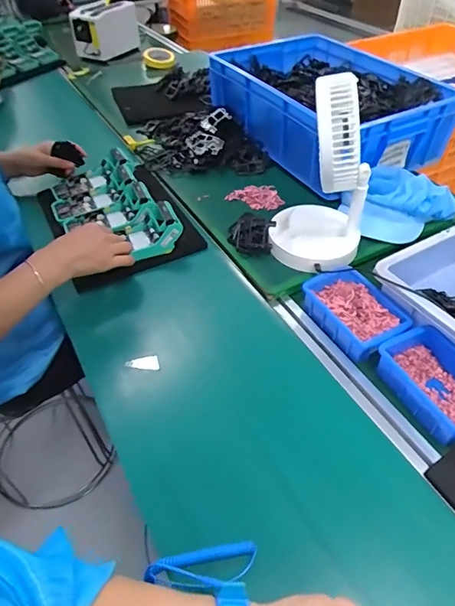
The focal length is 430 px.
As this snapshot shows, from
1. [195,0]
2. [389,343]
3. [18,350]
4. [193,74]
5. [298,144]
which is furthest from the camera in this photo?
[195,0]

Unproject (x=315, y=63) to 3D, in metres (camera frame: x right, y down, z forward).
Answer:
(0.229, -0.628, 1.129)

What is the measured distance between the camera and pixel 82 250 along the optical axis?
0.635 m

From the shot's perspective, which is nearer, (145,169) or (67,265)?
(67,265)

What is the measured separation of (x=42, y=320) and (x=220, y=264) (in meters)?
0.319

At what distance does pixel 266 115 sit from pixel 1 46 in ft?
2.421

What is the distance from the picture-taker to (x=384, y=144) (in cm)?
82.1

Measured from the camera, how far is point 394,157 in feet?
2.926

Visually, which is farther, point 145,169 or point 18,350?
point 145,169

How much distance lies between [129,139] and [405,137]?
0.601 m

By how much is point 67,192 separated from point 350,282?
57.9cm

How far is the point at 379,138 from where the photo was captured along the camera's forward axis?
2.638 feet

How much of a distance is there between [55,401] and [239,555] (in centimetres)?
98.8

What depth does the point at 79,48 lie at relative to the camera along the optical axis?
4.302 ft

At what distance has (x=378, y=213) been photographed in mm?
814

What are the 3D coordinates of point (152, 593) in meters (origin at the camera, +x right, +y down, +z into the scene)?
(-0.062, 0.239, 0.355)

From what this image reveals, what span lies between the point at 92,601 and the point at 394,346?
0.462m

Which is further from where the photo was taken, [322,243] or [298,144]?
[298,144]

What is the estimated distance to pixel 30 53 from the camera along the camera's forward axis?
1.212 metres

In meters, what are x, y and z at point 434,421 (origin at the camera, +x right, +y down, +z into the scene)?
(0.256, 0.146, 0.533)

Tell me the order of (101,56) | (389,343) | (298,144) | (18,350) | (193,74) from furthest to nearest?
(101,56) > (193,74) > (298,144) > (18,350) > (389,343)

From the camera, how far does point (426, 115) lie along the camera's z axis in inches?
32.82

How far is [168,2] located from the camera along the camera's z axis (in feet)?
7.372
